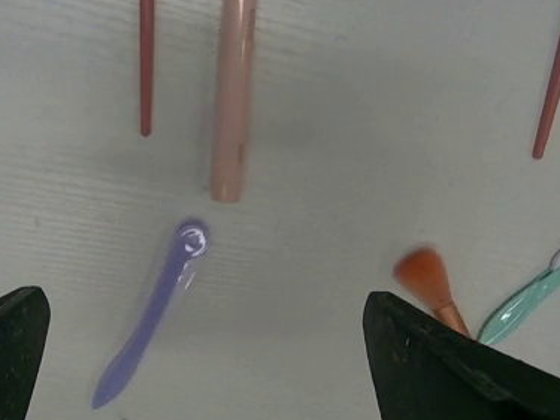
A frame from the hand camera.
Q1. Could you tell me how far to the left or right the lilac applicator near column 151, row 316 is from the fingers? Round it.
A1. left by 3 cm

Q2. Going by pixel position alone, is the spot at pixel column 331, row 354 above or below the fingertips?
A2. below

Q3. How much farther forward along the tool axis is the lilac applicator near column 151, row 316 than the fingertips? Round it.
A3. 6 cm

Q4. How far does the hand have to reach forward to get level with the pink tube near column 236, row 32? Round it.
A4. 13 cm

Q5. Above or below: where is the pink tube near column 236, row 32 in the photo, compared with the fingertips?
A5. above

